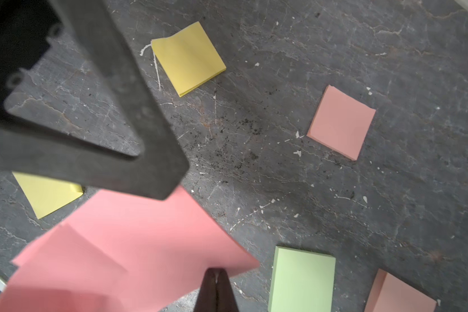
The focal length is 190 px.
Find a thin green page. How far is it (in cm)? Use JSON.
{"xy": [303, 271], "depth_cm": 24.6}
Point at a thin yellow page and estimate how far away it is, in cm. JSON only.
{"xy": [186, 54], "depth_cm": 26.7}
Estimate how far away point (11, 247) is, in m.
0.23
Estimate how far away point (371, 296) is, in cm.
25.6
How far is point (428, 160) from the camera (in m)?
0.28
